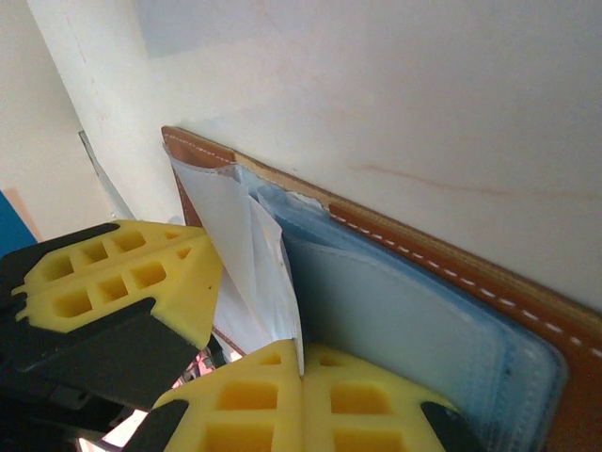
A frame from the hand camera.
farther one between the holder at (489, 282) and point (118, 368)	point (118, 368)
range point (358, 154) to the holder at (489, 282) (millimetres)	30
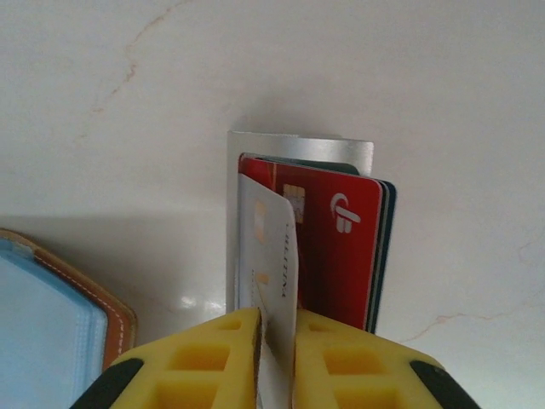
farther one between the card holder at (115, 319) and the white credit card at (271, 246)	card holder
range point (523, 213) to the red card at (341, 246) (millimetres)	104
